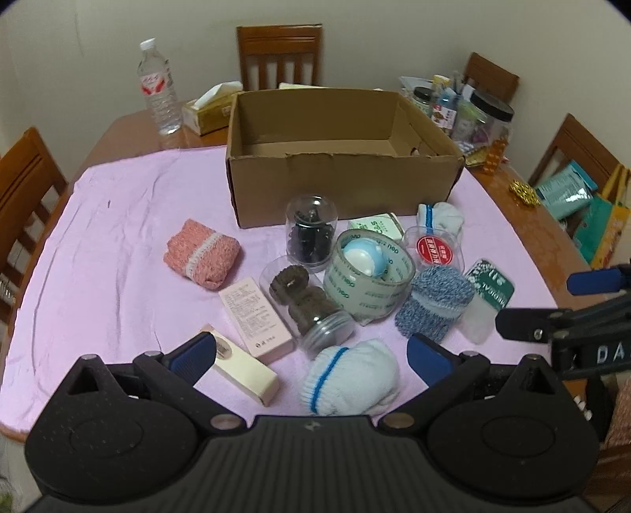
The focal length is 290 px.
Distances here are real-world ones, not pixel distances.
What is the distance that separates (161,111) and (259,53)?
0.825 m

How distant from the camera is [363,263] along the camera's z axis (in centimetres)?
25.2

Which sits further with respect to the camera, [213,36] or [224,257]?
[213,36]

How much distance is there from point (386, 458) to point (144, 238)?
1.224ft

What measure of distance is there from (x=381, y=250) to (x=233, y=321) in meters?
0.148

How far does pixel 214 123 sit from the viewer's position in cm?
48.8

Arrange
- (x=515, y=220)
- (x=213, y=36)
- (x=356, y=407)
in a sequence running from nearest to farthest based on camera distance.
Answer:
(x=356, y=407) → (x=515, y=220) → (x=213, y=36)

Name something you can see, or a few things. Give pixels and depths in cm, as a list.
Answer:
- cardboard box [339,174]: 29.5 cm
- pink cloth [118,245]: 32.4 cm
- cream box [245,369]: 21.6 cm
- blue-striped white sock [349,377]: 20.9 cm

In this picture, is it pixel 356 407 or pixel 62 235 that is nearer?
pixel 356 407

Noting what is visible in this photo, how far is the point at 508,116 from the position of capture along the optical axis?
363mm

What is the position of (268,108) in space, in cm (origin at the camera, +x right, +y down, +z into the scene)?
(-6.7, -24.9, 41.3)

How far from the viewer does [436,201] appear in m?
0.351

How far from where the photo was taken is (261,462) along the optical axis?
4.7 cm

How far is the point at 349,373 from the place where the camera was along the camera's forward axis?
0.692ft

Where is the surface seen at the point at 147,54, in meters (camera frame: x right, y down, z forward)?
(-0.302, -0.391, 0.370)

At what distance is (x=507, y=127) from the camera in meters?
0.368

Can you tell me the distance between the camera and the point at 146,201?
14.71 inches

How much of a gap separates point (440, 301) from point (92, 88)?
4.467ft
